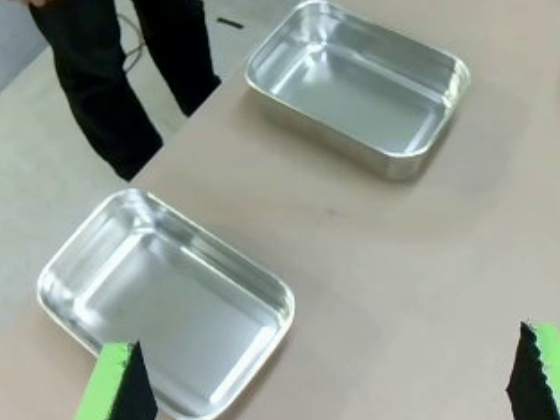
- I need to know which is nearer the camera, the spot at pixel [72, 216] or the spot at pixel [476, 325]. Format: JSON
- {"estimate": "spot at pixel [476, 325]"}
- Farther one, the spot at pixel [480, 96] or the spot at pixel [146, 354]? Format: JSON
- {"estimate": "spot at pixel [480, 96]"}
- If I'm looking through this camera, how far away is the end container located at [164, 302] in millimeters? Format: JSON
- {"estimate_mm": 534}
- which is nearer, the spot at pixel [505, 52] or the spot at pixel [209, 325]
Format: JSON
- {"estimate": "spot at pixel [209, 325]"}
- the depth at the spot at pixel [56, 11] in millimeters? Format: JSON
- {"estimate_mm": 1026}
